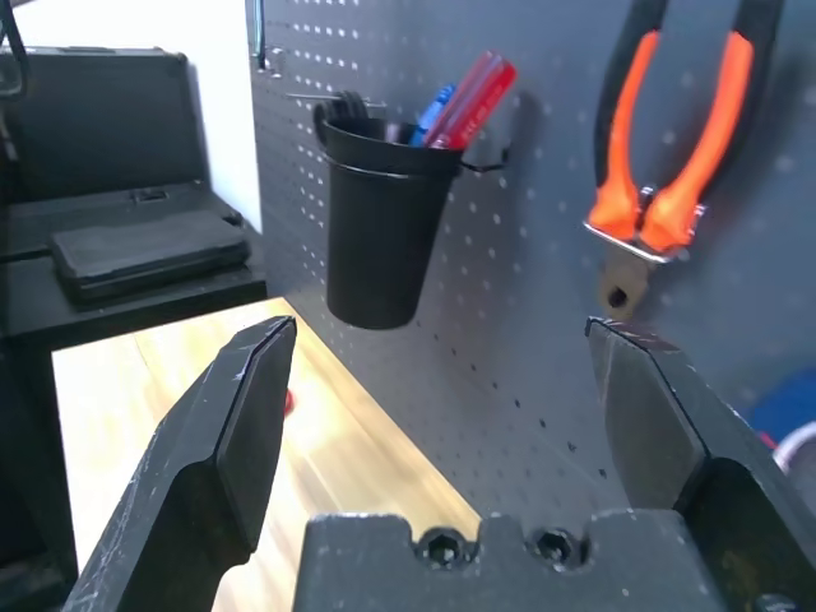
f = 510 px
length the black cup at pixel (389, 190) please
(A) 210 mm
(B) 502 mm
(C) 136 mm
(D) 325 mm
-> (C)
gripper aperture needed for the black cup at pixel (389, 190)?
(A) 65 mm
(B) 143 mm
-> (A)
Distance of the pliers at pixel (650, 223) from the lens?
(A) 343 mm
(B) 529 mm
(C) 816 mm
(D) 223 mm
-> (D)
